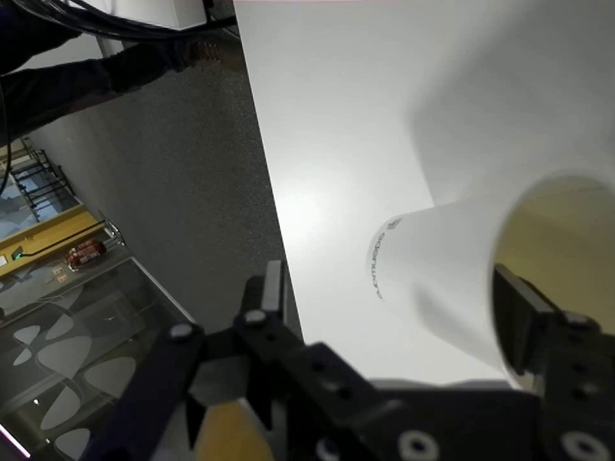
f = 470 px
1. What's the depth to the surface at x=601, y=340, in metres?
Roughly 0.121 m.
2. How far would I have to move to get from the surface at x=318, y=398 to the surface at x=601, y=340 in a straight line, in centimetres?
Roughly 8.1 cm.
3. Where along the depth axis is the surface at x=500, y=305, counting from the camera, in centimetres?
Roughly 15.0 cm.
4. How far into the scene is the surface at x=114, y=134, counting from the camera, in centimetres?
Roughly 255.8 cm.
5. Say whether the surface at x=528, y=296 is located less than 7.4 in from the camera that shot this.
Yes.
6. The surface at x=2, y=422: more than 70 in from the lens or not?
Yes.
